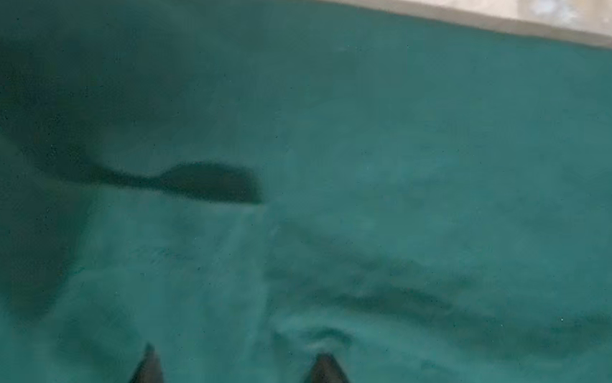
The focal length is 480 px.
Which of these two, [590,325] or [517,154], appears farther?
[590,325]

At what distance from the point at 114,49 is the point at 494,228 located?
14.6cm

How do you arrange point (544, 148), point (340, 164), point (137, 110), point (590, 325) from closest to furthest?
point (137, 110)
point (340, 164)
point (544, 148)
point (590, 325)

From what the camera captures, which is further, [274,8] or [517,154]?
[517,154]

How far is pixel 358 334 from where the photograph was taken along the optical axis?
18.2cm

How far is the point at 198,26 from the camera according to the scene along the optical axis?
14.6 centimetres

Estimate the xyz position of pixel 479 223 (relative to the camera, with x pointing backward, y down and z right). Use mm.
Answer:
(-189, 9, 61)

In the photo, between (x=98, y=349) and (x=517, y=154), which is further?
(x=517, y=154)

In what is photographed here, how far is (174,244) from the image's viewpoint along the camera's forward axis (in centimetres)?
16.1

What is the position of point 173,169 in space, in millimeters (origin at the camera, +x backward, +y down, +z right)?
(-155, -7, -44)

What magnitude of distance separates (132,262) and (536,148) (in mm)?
149

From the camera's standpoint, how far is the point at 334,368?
10.2cm

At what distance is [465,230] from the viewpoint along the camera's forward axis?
0.618 feet

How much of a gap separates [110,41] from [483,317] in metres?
0.159

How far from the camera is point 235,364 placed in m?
0.174

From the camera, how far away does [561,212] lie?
19.9cm

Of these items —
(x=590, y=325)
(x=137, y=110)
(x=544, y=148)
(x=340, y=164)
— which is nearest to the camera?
(x=137, y=110)

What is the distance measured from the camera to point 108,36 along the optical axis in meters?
0.138

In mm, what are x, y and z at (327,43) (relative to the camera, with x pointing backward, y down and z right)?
(-159, -47, 7)

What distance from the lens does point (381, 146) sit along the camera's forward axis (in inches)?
6.76

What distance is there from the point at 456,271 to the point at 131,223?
0.116 meters

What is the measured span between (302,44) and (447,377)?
4.86 inches

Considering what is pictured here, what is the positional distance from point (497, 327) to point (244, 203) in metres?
0.103
